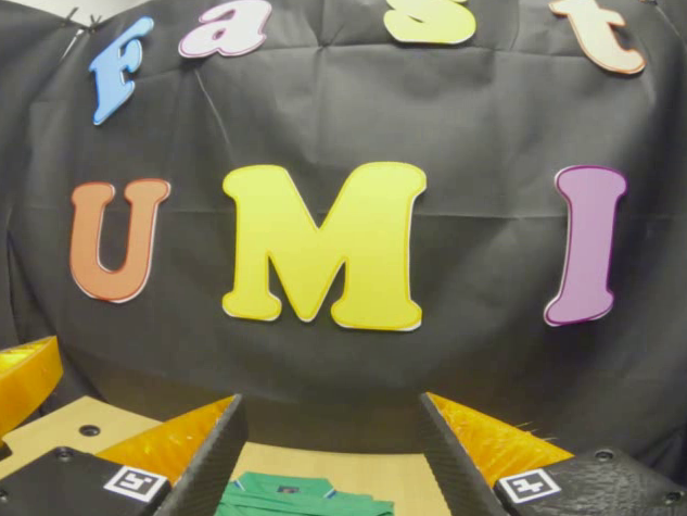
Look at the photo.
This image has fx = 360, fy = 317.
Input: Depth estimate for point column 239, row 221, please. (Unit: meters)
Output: 0.581 m
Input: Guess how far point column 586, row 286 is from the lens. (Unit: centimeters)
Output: 48.6 cm
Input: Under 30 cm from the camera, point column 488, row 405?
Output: No
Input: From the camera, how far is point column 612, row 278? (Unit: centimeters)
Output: 47.8 cm
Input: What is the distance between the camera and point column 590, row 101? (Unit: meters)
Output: 0.485 m
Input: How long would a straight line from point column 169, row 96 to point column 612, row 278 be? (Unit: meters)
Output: 0.981 m
